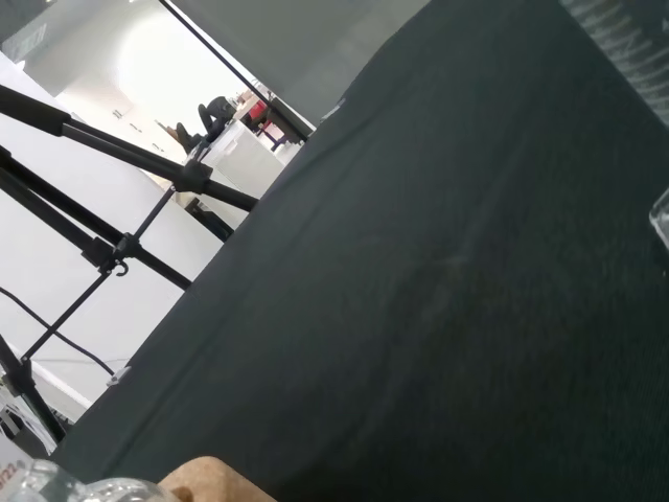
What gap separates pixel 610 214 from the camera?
182 mm

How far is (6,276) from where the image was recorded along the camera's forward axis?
2.129 metres

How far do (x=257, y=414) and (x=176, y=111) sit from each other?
832.1cm

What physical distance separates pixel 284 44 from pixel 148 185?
0.815 metres

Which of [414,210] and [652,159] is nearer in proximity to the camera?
[652,159]

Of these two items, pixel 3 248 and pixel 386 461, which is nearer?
pixel 386 461

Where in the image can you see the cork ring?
[211,480]

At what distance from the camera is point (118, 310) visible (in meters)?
2.379

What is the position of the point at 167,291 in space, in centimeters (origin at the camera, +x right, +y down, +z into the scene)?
(-66.9, 15.5, 252.5)

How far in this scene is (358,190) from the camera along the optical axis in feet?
1.400

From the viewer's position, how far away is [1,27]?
747.2cm

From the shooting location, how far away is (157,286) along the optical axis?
250.6 cm

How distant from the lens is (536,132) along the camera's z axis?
265 mm

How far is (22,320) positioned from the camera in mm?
2106

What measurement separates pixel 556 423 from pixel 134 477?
0.277m

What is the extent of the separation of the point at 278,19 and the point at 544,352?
230.1 cm

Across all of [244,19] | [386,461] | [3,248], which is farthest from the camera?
[244,19]

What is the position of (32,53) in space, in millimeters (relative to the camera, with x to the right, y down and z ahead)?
(-3721, -2427, 7881)
